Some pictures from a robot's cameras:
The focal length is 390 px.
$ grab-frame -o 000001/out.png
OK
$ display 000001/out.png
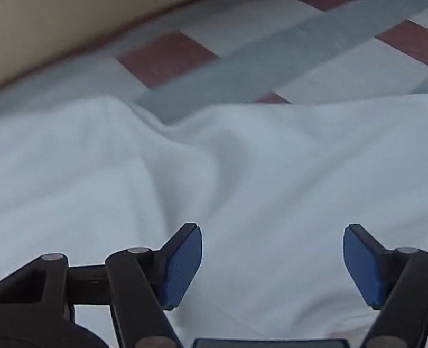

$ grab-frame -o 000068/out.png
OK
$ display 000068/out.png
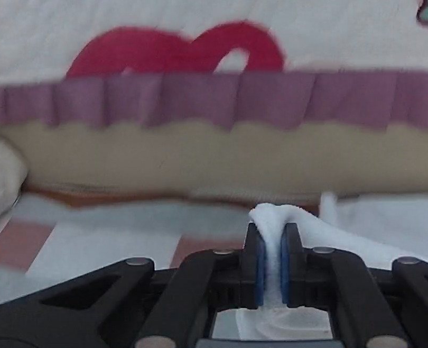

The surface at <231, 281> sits 9.8 centimetres from the camera.
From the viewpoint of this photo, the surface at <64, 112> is 35.2 centimetres away.
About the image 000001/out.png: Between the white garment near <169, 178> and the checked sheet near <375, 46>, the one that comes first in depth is the white garment.
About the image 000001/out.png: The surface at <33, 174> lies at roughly 28.4 centimetres from the camera.
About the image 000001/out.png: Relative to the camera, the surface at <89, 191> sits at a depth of 26.8 centimetres.
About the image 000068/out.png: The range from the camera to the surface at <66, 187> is 42.2 centimetres.
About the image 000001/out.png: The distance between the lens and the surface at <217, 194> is 26.2 centimetres.
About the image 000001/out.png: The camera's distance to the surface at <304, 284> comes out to 21.6 centimetres.
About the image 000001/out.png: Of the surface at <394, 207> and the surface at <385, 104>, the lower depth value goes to the surface at <394, 207>.
